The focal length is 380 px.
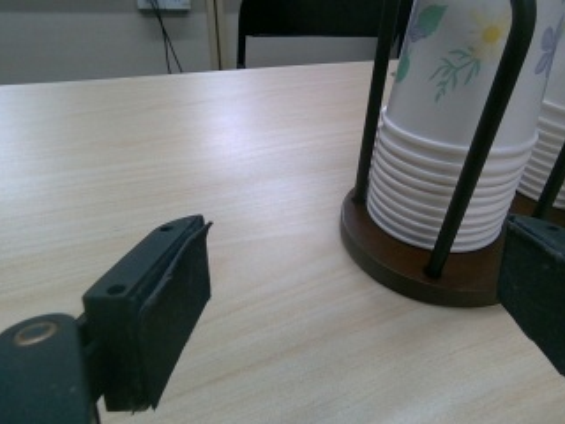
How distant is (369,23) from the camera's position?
38.69 inches

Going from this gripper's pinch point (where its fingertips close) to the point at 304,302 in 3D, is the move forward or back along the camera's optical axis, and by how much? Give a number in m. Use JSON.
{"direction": "forward", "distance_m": 0.058}

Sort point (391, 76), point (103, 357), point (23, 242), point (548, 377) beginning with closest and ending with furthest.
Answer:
point (103, 357)
point (548, 377)
point (23, 242)
point (391, 76)

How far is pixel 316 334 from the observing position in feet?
0.511

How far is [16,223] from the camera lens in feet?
0.719

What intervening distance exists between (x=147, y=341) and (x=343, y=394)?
0.297 ft

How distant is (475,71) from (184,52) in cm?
146.3

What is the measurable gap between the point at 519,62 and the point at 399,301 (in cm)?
10.6

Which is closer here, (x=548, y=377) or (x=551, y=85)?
(x=548, y=377)

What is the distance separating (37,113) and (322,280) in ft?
1.018

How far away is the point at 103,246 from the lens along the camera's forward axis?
0.203 meters

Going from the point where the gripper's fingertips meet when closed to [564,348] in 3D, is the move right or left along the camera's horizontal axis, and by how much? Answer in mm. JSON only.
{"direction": "right", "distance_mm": 33}

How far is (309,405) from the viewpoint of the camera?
131mm

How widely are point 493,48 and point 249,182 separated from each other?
16.3cm

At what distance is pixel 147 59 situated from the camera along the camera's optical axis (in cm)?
139.5

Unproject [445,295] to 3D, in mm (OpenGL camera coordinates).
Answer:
(72, -37, -162)

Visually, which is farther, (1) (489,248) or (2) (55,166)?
(2) (55,166)

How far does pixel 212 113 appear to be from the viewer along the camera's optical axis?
1.183ft

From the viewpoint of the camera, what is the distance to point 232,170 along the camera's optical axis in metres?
0.271

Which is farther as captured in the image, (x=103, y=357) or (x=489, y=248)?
(x=489, y=248)

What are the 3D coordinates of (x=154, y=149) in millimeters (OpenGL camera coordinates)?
(-96, 47, -298)

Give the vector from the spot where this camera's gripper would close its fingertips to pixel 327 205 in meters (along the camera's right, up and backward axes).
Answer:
(0.009, 0.011, -0.122)

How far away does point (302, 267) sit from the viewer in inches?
7.44

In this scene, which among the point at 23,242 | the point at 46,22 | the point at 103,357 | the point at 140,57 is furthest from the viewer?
the point at 140,57

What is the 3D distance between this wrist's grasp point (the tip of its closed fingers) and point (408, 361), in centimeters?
6.7

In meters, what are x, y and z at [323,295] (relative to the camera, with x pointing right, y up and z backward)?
(0.019, -0.038, -0.173)

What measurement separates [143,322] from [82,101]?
378 mm
